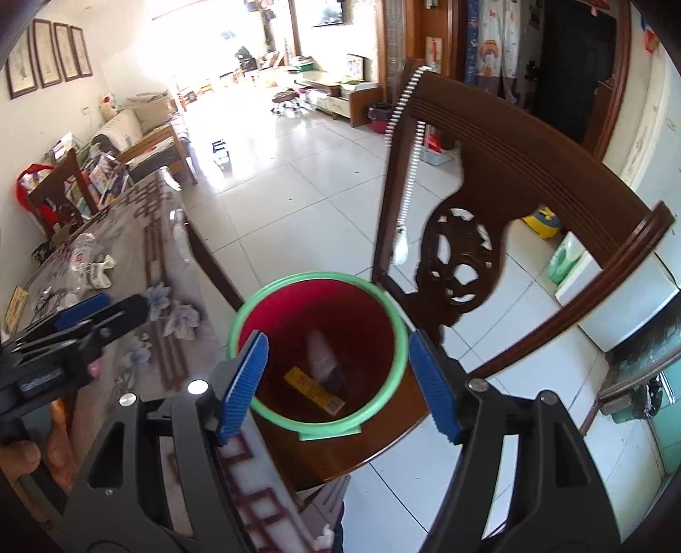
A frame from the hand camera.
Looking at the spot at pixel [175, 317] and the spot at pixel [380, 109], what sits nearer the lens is the spot at pixel [175, 317].
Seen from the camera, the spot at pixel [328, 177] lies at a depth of 1.76 m.
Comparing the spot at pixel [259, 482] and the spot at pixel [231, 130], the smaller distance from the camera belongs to the spot at pixel [259, 482].
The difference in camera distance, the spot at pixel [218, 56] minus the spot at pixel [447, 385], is 3.25 m.
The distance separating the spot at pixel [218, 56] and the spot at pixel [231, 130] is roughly 2.64 m.
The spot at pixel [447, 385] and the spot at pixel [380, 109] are 2.46 m apart.
